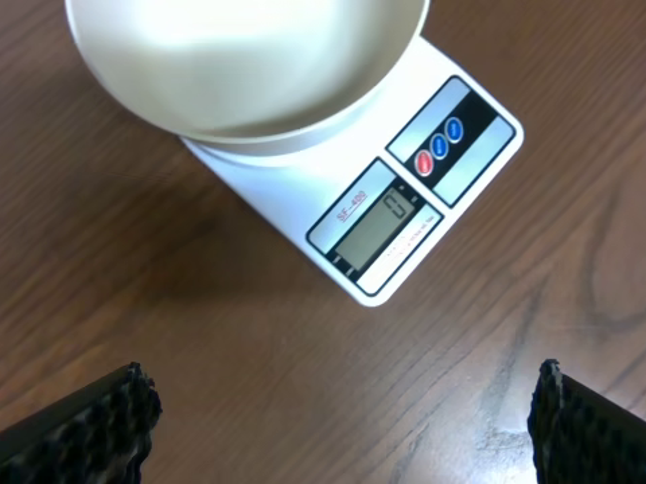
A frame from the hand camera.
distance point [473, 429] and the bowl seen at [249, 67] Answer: 25.1 centimeters
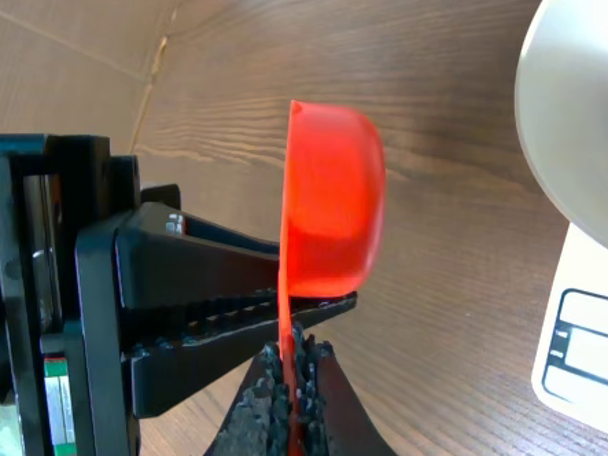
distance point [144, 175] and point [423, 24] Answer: 49.7 centimeters
